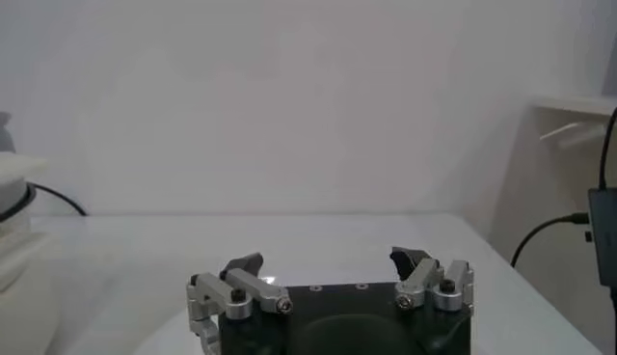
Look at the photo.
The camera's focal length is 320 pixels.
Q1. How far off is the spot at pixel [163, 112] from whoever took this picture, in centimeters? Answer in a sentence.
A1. From the lens, the spot at pixel [163, 112] is about 55.4 centimeters away.

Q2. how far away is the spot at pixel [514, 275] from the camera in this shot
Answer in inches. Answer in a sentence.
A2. The spot at pixel [514, 275] lies at roughly 16.5 inches from the camera.

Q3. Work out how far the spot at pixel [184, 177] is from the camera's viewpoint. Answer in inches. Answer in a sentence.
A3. The distance between the lens and the spot at pixel [184, 177] is 23.4 inches.

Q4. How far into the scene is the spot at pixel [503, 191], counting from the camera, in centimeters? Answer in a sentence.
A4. The spot at pixel [503, 191] has a depth from the camera of 60.1 centimeters.

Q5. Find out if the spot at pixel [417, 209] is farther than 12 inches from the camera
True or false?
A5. true

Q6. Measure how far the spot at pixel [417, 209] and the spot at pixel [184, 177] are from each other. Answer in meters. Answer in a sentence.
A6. Measured point to point, the spot at pixel [417, 209] and the spot at pixel [184, 177] are 0.451 meters apart.

